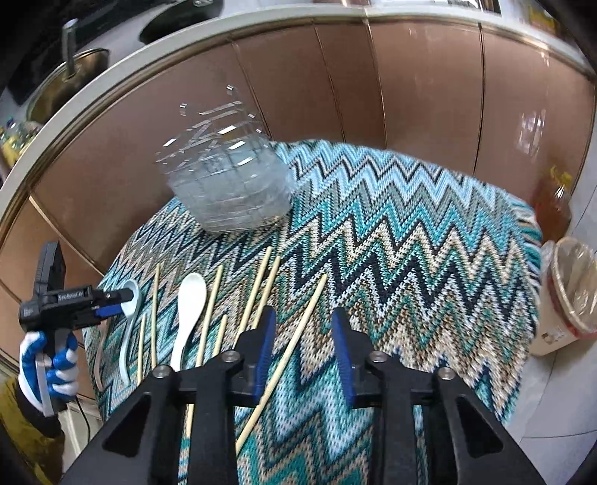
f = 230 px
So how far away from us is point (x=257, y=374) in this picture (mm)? 72 millimeters.
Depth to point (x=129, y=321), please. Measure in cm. 24.3 centimeters.
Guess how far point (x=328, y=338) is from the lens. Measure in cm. 17.8 centimeters.
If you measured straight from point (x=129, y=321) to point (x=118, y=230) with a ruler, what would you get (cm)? 28.2 centimeters.
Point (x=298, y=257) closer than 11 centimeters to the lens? No.
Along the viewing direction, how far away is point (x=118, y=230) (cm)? 39.9 centimeters.
